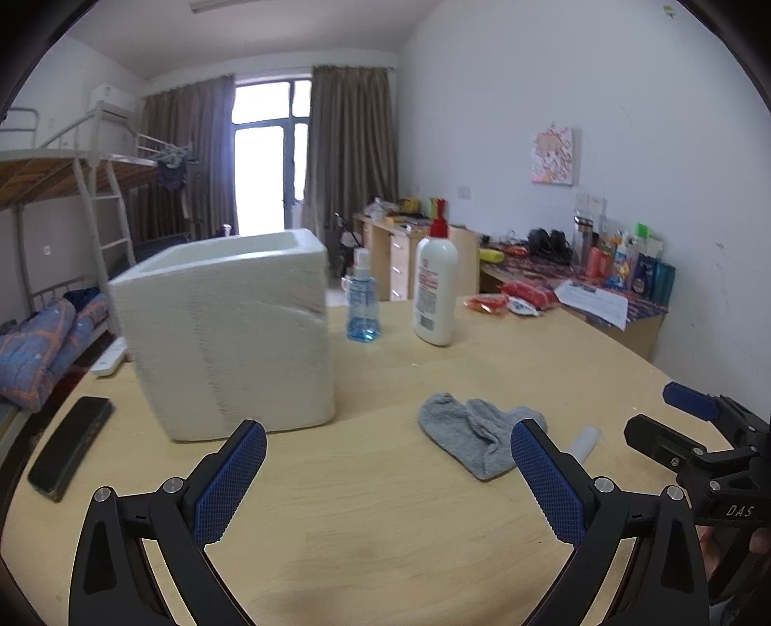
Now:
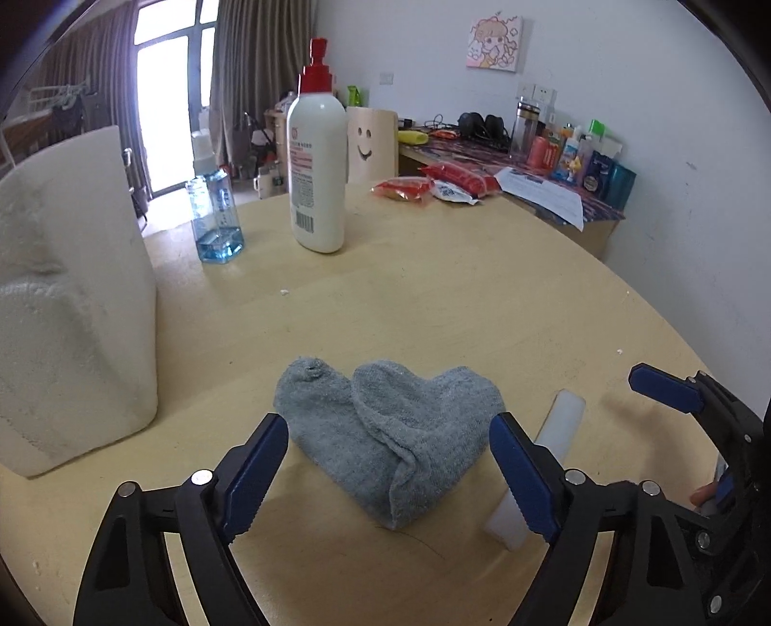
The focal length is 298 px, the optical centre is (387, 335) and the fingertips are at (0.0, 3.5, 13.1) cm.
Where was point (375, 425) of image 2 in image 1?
[479, 423]
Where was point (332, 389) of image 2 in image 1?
[455, 408]
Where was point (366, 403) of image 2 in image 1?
[474, 413]
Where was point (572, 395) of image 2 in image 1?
[593, 427]
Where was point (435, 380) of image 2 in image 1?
[508, 412]
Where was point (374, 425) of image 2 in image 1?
[479, 423]
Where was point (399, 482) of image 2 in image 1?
[490, 451]
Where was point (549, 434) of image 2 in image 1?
[576, 445]
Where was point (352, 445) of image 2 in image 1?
[464, 437]
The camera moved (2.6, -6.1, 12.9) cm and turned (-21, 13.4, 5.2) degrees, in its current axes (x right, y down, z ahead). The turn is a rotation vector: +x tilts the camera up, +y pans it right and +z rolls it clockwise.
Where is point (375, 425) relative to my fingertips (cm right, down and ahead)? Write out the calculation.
In image 1: (479, 423)
Lens distortion: small
With the camera's turn undone = (479, 423) rotated by (21, -13.4, -5.2) degrees = (406, 305)
Disparity in y = 305 - 425 = -120 px
Pixels from centre = 305 - 335 = -30 px
Depth = (focal length * move down - pixels from centre * move ahead) / disparity = (298 * (-6.1) - (-30) * 12.9) / (-120) = (-1817.8 - (-387)) / (-120) = -1430.8 / (-120) = 11.9 cm
Right of the camera = (x - centre x) * depth / focal length = (375 - 387) * 11.9 / 298 = -0.5 cm
Down from the camera = (y - centre y) * depth / focal length = (425 - 335) * 11.9 / 298 = 3.6 cm
From the fingertips = (right, down, depth) - fingertips = (-0.5, 3.6, 11.9) - (0.0, 3.5, 13.1) = (-0.5, 0.1, -1.2) cm
Would closing now pinch that exact spot? yes
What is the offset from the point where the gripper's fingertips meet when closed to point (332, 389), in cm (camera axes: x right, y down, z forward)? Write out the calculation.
In image 1: (455, 408)
Lens distortion: small
With the camera's turn undone = (455, 408) rotated by (21, -13.4, -5.2) degrees = (384, 293)
Disparity in y = 293 - 389 = -96 px
Pixels from centre = 293 - 335 = -42 px
Depth = (focal length * move down - pixels from centre * move ahead) / disparity = (298 * (-6.1) - (-42) * 12.9) / (-96) = (-1817.8 - (-541.8)) / (-96) = -1276 / (-96) = 13.3 cm
Right of the camera = (x - centre x) * depth / focal length = (332 - 387) * 13.3 / 298 = -2.5 cm
Down from the camera = (y - centre y) * depth / focal length = (389 - 335) * 13.3 / 298 = 2.4 cm
From the fingertips = (right, down, depth) - fingertips = (-2.5, 2.4, 13.3) - (0.0, 3.5, 13.1) = (-2.5, -1.1, 0.2) cm
Would closing now pinch that exact spot? maybe
